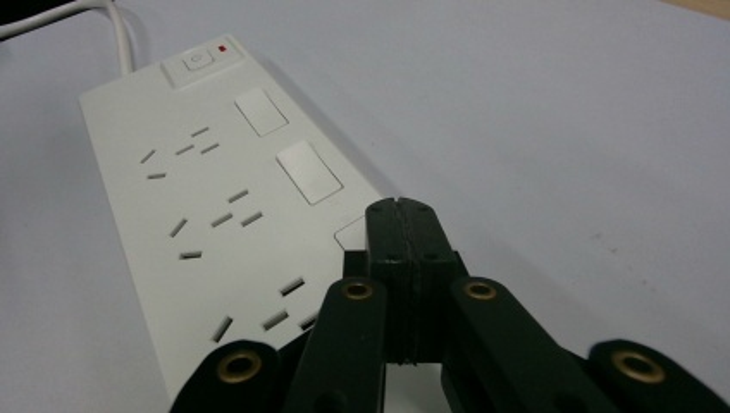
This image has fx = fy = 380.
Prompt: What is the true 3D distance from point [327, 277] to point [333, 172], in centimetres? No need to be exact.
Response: I'd say 4 centimetres.

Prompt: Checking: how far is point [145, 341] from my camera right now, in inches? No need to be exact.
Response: About 5 inches.

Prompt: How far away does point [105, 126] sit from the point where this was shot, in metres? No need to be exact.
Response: It's about 0.17 metres away.

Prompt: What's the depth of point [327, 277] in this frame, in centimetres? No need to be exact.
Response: 11 centimetres from the camera.

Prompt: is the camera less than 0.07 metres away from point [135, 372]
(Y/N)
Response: N

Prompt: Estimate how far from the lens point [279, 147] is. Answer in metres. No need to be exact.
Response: Maybe 0.15 metres.

